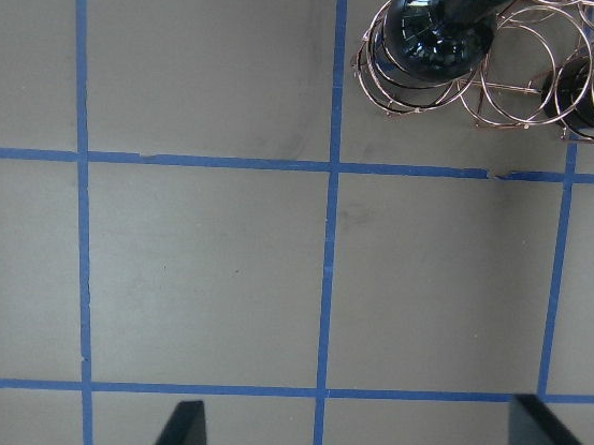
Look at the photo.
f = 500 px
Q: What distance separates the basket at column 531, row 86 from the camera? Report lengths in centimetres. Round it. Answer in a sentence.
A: Its depth is about 47 cm.
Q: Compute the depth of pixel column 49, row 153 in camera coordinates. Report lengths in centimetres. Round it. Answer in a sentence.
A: The depth is 49 cm.
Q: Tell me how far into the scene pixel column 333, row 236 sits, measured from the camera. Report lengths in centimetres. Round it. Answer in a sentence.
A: The camera is 50 cm from pixel column 333, row 236.
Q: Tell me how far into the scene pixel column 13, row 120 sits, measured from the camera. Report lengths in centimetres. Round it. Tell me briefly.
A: Roughly 49 cm from the viewpoint.
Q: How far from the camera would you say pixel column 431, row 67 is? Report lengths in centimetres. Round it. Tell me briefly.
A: Estimated at 31 cm.
